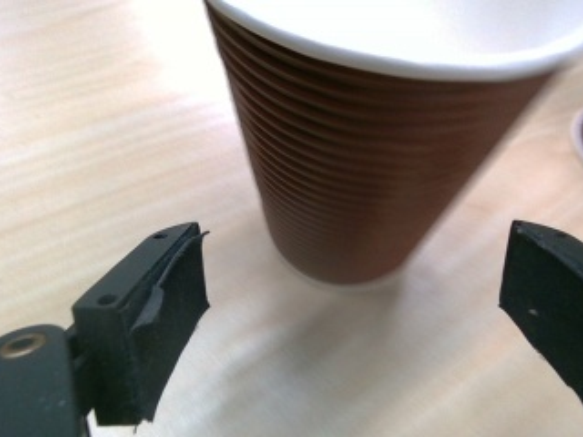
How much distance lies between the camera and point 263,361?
141 mm

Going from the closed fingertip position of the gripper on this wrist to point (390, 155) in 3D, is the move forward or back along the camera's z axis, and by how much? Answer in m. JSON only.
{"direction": "back", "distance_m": 0.029}

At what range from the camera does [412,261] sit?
0.16 metres

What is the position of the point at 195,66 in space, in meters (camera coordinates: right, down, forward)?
(-0.056, -0.090, 0.237)

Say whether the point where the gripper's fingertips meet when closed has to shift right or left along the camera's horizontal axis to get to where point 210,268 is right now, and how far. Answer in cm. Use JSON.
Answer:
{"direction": "left", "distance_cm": 4.9}

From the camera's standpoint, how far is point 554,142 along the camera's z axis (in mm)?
208

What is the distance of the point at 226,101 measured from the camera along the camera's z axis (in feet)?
0.72

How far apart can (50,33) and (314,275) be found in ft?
0.76

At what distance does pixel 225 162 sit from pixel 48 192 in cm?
7.8

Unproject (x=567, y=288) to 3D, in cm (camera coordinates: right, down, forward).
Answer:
(5.2, 1.3, 7.1)

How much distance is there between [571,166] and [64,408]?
0.23 m

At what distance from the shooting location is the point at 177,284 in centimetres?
8.3

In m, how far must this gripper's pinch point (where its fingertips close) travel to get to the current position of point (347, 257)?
0.02

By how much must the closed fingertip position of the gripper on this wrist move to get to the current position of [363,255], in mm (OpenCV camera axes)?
(7, 5, 18)

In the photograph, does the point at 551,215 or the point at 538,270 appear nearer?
the point at 538,270

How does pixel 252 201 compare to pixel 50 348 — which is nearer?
pixel 50 348

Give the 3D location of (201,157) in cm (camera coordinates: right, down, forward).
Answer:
(-4.4, -3.0, 19.6)

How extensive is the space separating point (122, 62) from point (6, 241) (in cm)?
12.4

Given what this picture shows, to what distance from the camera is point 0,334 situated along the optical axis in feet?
0.48

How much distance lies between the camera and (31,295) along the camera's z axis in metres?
0.15

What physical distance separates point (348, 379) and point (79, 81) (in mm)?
212

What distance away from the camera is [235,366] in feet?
0.46

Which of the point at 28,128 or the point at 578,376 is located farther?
the point at 28,128

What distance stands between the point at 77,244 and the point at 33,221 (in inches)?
0.95

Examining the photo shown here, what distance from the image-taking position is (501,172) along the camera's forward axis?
0.638 ft

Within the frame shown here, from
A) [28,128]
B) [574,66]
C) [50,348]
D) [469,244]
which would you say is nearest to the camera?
[50,348]

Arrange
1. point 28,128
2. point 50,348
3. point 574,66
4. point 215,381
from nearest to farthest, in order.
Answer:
point 50,348 < point 215,381 < point 28,128 < point 574,66
